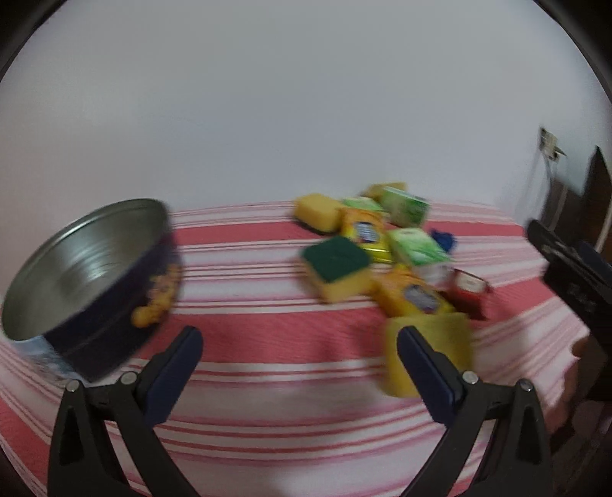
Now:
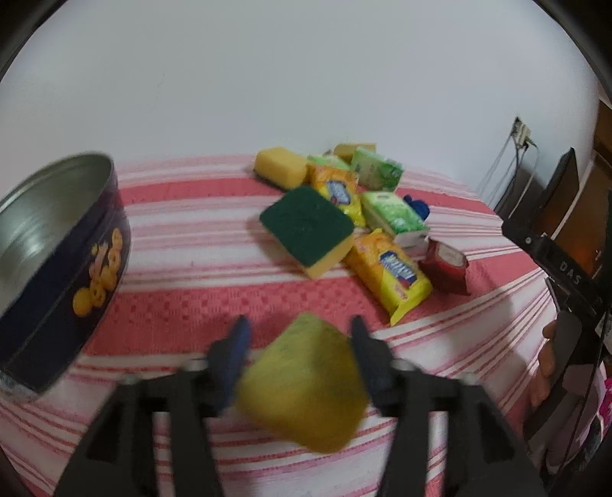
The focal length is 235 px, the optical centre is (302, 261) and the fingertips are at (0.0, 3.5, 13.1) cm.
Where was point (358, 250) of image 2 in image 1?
[383, 285]
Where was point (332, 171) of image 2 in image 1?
[360, 213]
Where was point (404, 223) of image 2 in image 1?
[423, 256]
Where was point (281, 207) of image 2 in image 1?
[315, 247]
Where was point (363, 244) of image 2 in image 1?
[387, 279]
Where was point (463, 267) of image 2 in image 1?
[481, 293]
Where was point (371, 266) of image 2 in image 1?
[395, 298]
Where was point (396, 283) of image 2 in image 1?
[419, 313]
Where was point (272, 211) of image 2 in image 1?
[307, 251]
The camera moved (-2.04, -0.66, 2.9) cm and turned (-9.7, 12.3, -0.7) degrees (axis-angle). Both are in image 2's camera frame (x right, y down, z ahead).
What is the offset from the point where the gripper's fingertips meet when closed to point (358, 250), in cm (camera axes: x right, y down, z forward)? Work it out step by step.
Match in image 1: (383, 285)
Lens distortion: small
Corrected for the turn = (383, 285) rotated by (9.7, -12.3, 0.7) degrees = (329, 245)
Parallax in x = 329 - 358 = -29 px
Pixels from centre = 329 - 302 = 27 px
Depth = (focal length * move right - pixels from centre * move ahead) / parallax = (235 * (-2.04) - 27 * 2.9) / (-29) = (-479.4 - 78.3) / (-29) = -557.7 / (-29) = 19.2 cm
Right of the camera ≈ 4.7 cm
Down from the camera ≈ -0.8 cm
From the fingertips = (right, down, depth) - fingertips = (4.7, -0.8, 19.2) - (0.0, 3.5, 13.1) = (4.7, -4.3, 6.1) cm
Would closing now pinch that exact spot? no
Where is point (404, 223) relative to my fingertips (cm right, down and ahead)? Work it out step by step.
Match in image 1: (423, 256)
Lens distortion: too large to triangulate
Depth ≈ 22.1 cm
Right of the camera ≈ 10.4 cm
Down from the camera ≈ -3.8 cm
From the fingertips = (right, down, depth) - fingertips = (10.4, -3.8, 22.1) - (0.0, 3.5, 13.1) = (10.4, -7.3, 9.0) cm
Would closing now pinch that exact spot? no
